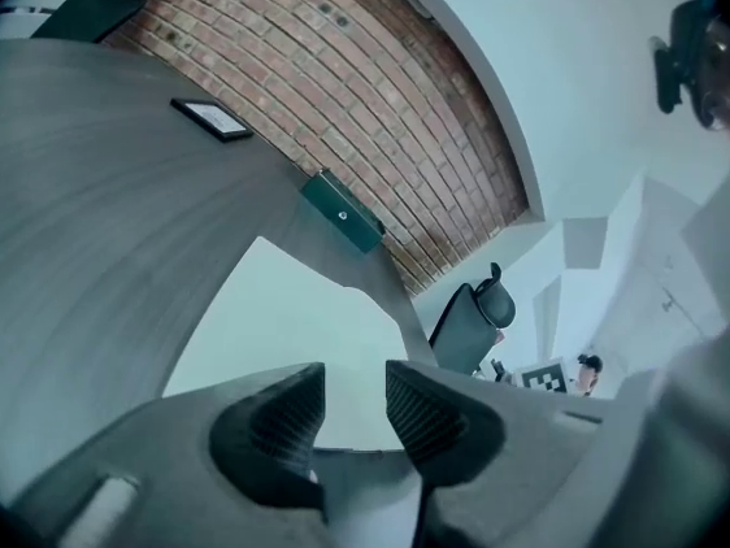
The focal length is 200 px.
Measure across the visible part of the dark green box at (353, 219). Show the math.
Physical size ≈ 24.5 cm
Edges: (311, 177), (377, 244)
Apparent size = √((377 − 311)² + (244 − 177)²) = 94 px
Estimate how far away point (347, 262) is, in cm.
41.1
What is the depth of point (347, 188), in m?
0.627
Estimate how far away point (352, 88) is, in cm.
48.7
